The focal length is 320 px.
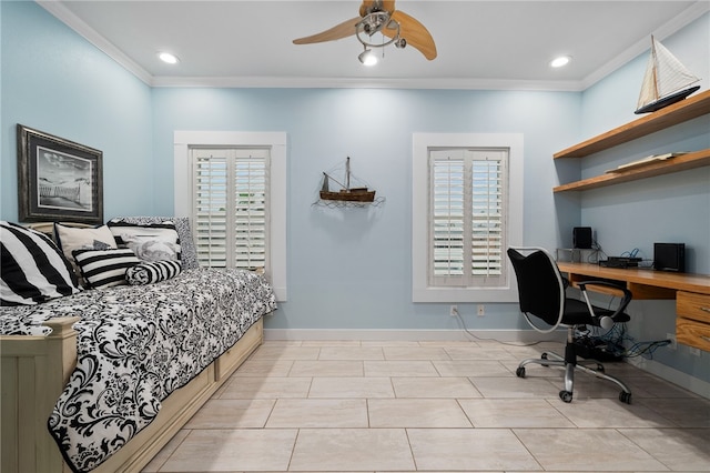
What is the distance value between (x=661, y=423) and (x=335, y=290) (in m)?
2.43

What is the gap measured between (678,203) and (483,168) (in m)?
1.44

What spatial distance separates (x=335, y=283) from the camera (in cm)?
321

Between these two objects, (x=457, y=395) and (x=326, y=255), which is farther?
(x=326, y=255)

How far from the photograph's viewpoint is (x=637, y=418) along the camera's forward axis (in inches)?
73.0

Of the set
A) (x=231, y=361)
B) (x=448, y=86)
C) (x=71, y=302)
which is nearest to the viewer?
(x=71, y=302)

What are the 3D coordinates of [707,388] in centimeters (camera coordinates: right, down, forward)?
(229, 98, 209)

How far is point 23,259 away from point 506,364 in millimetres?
3174

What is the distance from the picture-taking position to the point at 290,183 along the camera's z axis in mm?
3180

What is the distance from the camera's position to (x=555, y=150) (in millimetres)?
3234

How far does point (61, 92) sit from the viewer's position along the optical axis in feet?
7.23

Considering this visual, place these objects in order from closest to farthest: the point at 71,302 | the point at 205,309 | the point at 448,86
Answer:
1. the point at 71,302
2. the point at 205,309
3. the point at 448,86

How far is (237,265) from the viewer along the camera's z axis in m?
3.19

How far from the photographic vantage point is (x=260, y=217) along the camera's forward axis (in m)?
3.18

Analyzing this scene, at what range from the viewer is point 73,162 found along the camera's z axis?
2293 mm

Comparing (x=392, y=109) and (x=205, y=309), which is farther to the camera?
(x=392, y=109)

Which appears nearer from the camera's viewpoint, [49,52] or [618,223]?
[49,52]

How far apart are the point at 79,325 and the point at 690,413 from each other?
316cm

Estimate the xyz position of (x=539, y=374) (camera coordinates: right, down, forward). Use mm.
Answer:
(1396, 1043, 2428)

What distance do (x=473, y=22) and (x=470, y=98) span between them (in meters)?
0.95

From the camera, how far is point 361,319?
3.21 metres

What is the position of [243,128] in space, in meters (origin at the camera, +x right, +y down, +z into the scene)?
(-1.10, -1.07, 3.18)

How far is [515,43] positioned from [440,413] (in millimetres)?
2786
